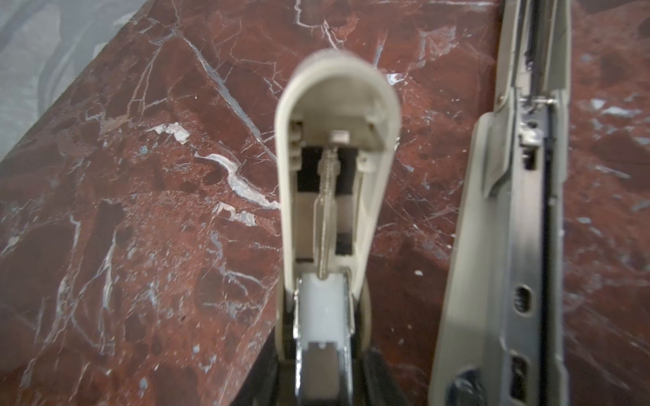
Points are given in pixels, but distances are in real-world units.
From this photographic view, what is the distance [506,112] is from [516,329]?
87 millimetres

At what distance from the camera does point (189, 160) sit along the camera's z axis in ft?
0.617

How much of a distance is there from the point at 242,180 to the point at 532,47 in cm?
17.9

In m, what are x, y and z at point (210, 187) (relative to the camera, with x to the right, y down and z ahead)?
(-0.080, -0.012, 0.173)

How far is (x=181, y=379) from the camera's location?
0.429 feet

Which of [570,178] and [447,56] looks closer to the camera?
[570,178]

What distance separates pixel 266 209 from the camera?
0.153 m

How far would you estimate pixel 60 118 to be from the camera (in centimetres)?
26.8

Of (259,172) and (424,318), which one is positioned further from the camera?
(259,172)

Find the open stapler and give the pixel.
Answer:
[338,147]

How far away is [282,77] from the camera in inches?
7.57

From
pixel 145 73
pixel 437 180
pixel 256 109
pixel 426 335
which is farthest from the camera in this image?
pixel 145 73

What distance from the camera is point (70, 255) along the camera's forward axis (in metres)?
0.188

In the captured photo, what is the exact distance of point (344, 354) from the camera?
6.7 cm

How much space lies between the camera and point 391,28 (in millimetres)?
178

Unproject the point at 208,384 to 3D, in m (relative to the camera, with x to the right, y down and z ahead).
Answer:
(-0.060, 0.093, 0.126)

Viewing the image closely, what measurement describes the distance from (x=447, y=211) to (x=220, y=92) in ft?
0.670
